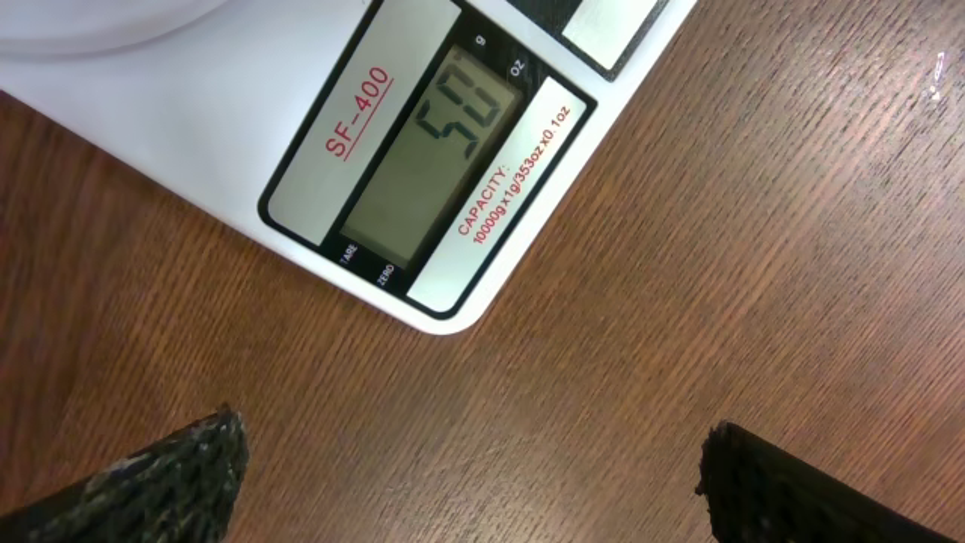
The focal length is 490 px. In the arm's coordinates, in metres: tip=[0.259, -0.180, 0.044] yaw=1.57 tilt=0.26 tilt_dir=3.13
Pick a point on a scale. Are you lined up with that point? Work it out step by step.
Scale: at (180, 104)
Spot straight below the gripper: (480, 347)
Offset right in the picture ≈ -0.068 m
Offset up in the picture ≈ 0.066 m
Picture right, in the arm's axes = (cos(yaw), sin(yaw)) = (cos(1.57), sin(1.57)) = (0.001, 1.000)
Picture up, in the arm's axes = (-sin(yaw), cos(yaw)) = (-1.000, 0.001)
Move = offset right · picture right + offset up · picture up = -0.068 · (0.001, 1.000) + 0.066 · (-1.000, 0.001) = (-0.066, -0.068) m
New position = tip + move = (0.259, -0.180) + (-0.066, -0.068) = (0.193, -0.248) m
Distance to move = √((-0.066)² + (-0.068)²) = 0.095 m
Lined up (within 0.02 m)? 0.095 ≥ 0.02, so no
